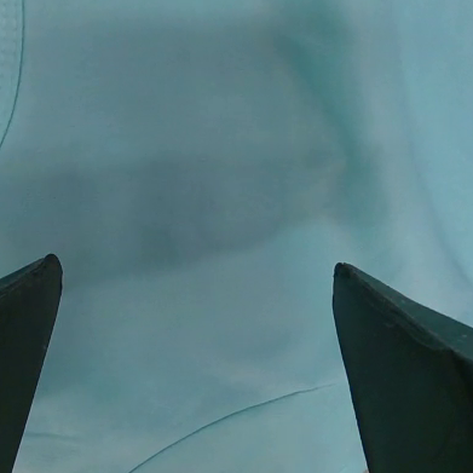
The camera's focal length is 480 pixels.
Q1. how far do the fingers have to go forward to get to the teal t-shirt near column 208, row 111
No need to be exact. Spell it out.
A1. six centimetres

